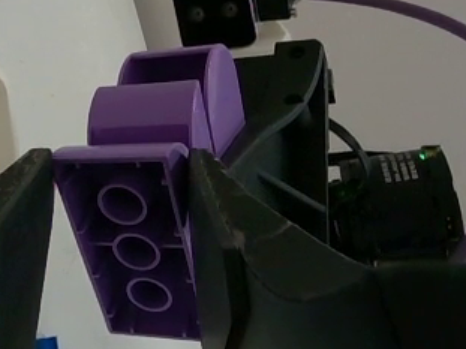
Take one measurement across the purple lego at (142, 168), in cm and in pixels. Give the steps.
Real size ≈ 8.7 cm
Edge pixels: (109, 327), (168, 50)
Size in pixels = √((168 - 109)² + (327 - 50)²) = 283 px
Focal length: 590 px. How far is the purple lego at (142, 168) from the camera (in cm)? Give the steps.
Distance = focal length × real size / size in pixels = 590 × 8.7 / 283 = 18.1 cm
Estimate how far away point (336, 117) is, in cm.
75.4
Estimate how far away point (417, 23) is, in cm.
72.4
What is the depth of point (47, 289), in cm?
44.2
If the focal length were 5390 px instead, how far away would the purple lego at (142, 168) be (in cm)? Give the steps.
Distance = focal length × real size / size in pixels = 5390 × 8.7 / 283 = 165.7 cm
